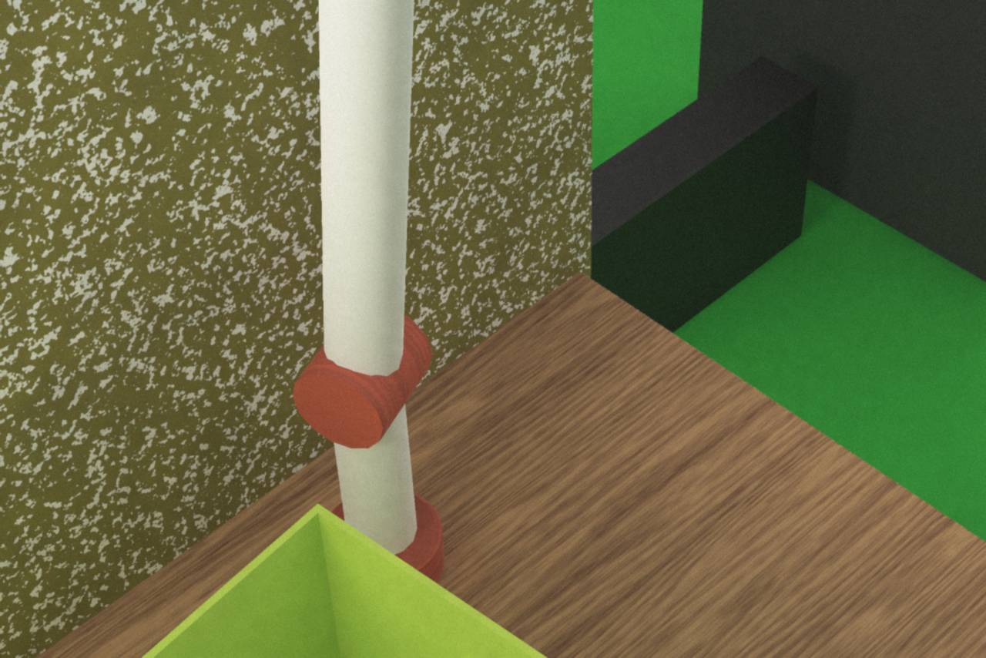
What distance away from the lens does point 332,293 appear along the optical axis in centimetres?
98.3

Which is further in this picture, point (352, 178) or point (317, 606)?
point (317, 606)

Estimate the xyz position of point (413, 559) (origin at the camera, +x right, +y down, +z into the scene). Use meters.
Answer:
(-0.049, 0.140, 1.134)

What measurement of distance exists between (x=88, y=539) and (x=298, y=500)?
0.15 meters

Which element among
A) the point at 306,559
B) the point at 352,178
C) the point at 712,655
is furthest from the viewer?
the point at 712,655

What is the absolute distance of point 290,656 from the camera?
1.04 meters

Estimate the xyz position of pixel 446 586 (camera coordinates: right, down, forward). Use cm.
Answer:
(-2.9, 16.1, 116.3)

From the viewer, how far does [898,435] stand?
7.352 ft

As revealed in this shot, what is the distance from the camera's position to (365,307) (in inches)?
38.58

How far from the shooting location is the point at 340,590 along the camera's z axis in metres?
1.03

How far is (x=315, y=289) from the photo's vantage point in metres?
1.15

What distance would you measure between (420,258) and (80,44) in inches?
13.63

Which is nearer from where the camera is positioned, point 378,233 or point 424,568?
point 378,233

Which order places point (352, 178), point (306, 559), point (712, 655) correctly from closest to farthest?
1. point (352, 178)
2. point (306, 559)
3. point (712, 655)

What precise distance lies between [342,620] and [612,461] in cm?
25.6

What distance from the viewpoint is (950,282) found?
7.950ft

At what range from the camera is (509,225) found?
1.26 metres

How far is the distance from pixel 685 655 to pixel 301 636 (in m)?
0.24

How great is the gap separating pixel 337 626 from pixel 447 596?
0.442 feet

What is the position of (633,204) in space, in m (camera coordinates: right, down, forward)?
(0.163, -0.144, 2.163)

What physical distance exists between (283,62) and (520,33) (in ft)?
0.64

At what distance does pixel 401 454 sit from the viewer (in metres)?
1.08

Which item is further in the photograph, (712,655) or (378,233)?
(712,655)
